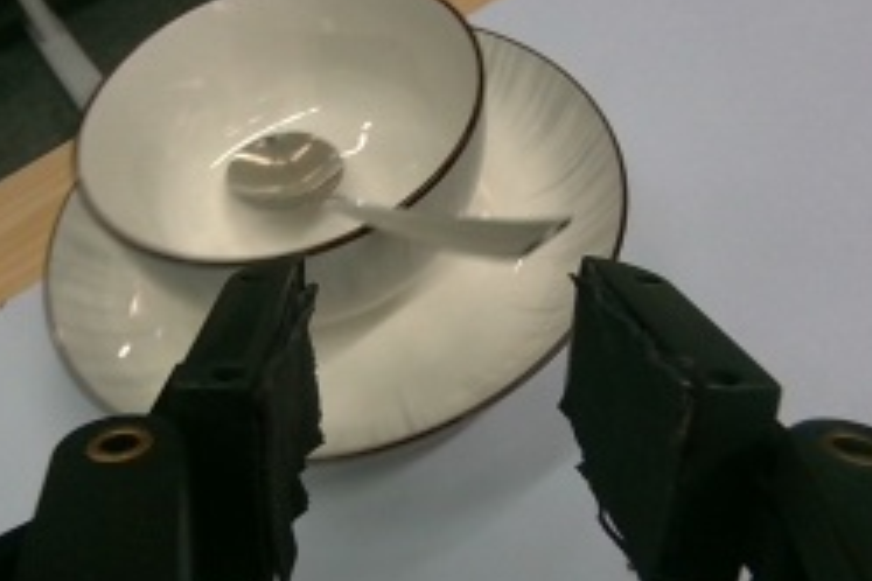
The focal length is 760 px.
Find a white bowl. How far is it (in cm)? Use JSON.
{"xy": [330, 57], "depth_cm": 24.0}
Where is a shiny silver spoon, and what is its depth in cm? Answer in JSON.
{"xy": [285, 169], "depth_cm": 24.0}
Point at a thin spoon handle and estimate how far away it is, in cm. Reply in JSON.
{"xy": [460, 239], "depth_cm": 19.9}
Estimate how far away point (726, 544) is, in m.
0.077
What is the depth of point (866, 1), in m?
0.291
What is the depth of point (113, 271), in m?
0.241
